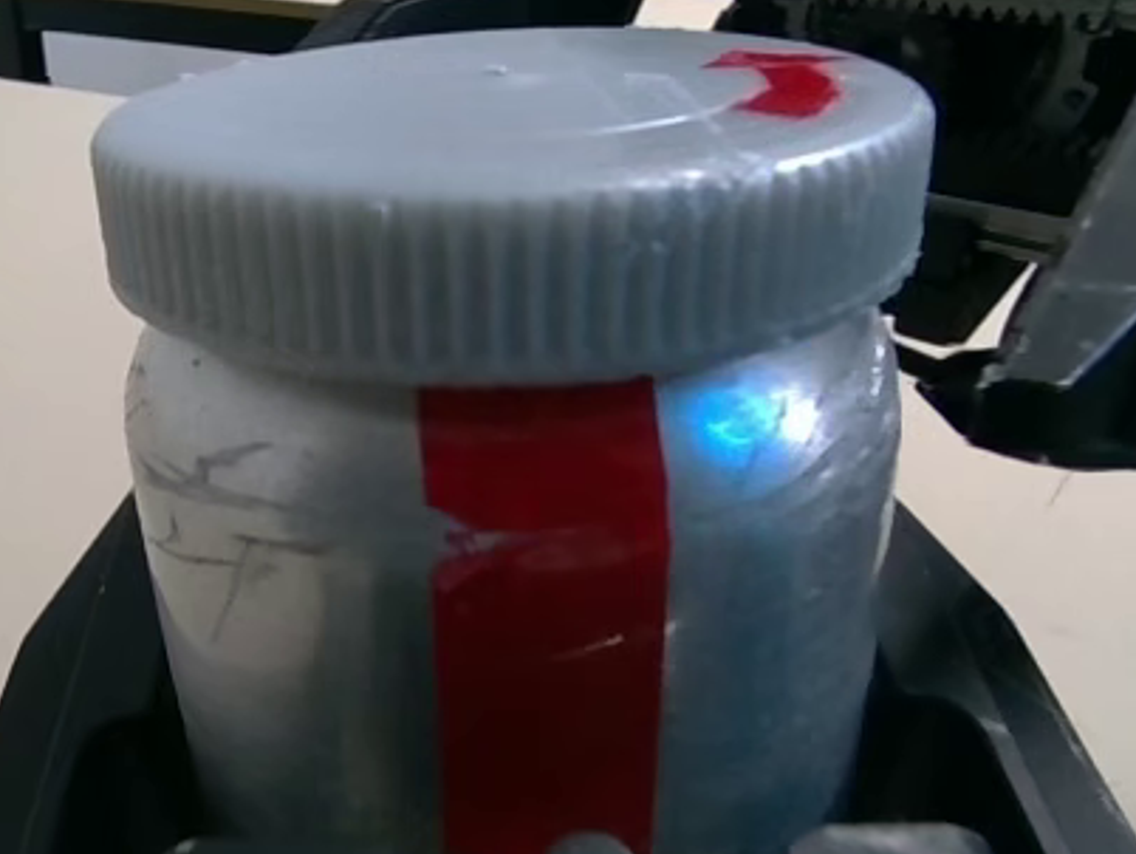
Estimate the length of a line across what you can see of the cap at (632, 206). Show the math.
Actual size ~ 5.2 cm
Opposite edges: (100, 206), (922, 206)
Apparent size = 922 - 100 = 822 px
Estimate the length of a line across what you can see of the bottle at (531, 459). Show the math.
Actual size ~ 5.3 cm
Opposite edges: (134, 471), (897, 449)
Apparent size = sqrt((897 - 134)**2 + (471 - 449)**2) = 763 px
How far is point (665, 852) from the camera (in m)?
0.076
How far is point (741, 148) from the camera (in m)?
0.064
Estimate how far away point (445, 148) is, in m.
0.066
